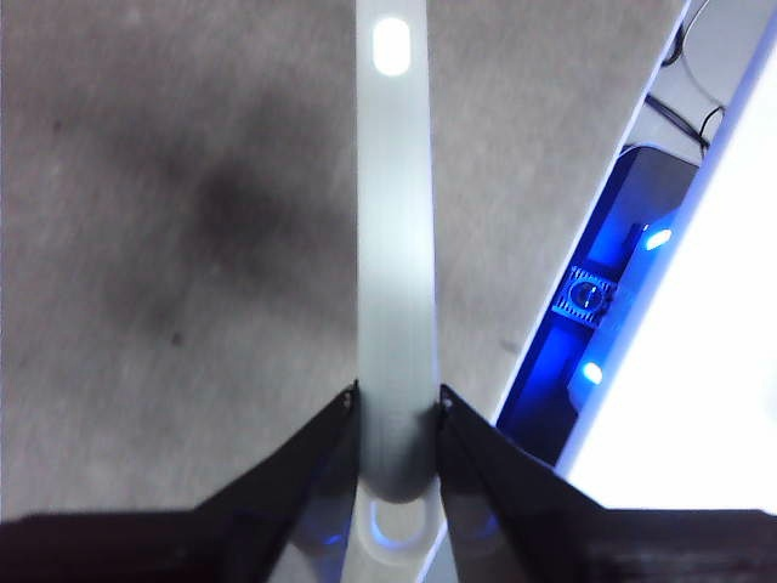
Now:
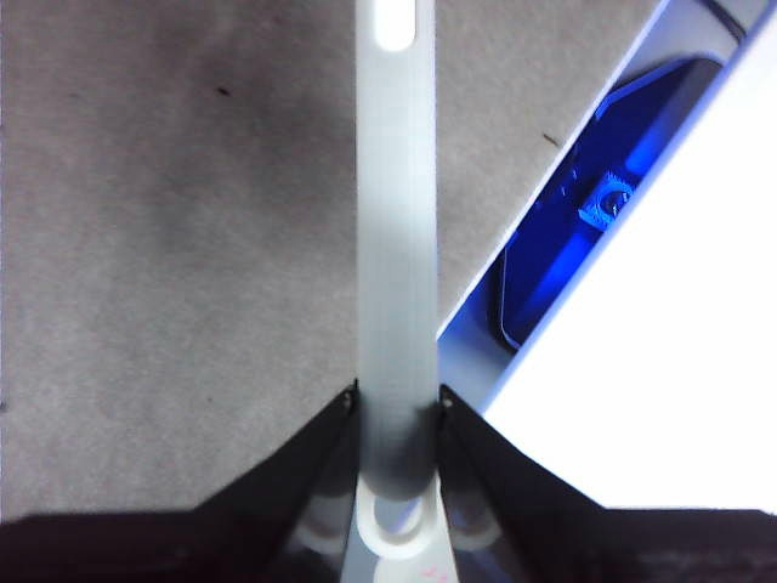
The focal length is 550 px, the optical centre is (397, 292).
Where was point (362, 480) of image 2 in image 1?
moved
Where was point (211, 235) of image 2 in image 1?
[177, 484]
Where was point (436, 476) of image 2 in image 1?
moved
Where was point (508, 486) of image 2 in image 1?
on the gripper
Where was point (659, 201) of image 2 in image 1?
[627, 389]
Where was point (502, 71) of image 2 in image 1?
[449, 286]
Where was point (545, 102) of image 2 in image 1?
[496, 311]
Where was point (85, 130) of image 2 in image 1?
[38, 392]
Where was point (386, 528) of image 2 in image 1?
moved
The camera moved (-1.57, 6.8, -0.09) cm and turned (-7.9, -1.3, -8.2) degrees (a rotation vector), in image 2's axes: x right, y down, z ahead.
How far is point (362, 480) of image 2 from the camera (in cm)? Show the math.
Same point in image 1: it moved, so can't triangulate
Depth by eye ≈ 12.1 cm
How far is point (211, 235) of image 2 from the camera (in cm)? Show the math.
Same point in image 1: (177, 484)
Lens distortion: small
Without the rotation = (177, 484) rotated by (7.9, 1.3, 8.2) degrees = (180, 371)
Parallax in y = 371 − 235 = 136 px
Pixels from centre = 371 − 292 = 79 px
Depth = (focal length × move down − pixels from centre × move ahead) / parallax = (550 × 6.8 − 79 × (-0.09)) / 136 = (3740 − (-7.11)) / 136 = 3747.11 / 136 = 27.6 cm
